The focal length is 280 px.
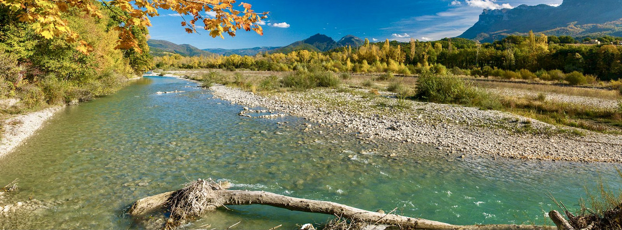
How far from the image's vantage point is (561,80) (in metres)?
31.5

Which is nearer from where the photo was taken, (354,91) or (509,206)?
(509,206)

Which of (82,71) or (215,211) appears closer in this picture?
(215,211)

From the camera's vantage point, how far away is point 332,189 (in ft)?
19.4

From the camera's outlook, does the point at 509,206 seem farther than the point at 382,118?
No

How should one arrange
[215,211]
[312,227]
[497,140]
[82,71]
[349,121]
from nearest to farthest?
[312,227] → [215,211] → [497,140] → [349,121] → [82,71]

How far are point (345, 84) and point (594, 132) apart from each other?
20.5m

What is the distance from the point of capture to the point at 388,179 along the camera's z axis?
6.38 metres

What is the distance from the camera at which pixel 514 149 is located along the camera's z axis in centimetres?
830

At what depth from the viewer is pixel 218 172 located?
267 inches

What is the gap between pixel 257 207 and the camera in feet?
17.0

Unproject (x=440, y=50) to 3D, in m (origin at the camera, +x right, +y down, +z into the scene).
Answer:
(29.69, -14.76, 64.81)

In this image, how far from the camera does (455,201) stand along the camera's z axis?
5391mm

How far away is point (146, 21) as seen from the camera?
126 inches

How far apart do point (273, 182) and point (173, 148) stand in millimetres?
4182

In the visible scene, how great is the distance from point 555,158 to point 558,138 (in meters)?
2.45

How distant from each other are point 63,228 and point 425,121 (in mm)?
11772

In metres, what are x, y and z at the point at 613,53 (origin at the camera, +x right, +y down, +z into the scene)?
(35.84, -7.27, 33.44)

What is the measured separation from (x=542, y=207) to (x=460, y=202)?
133cm

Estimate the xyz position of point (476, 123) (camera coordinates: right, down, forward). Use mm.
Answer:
(6667, 362, 11391)

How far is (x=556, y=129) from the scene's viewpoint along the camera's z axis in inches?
403

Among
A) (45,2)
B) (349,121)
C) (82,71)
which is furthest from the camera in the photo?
(82,71)

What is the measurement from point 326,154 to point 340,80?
20627 millimetres
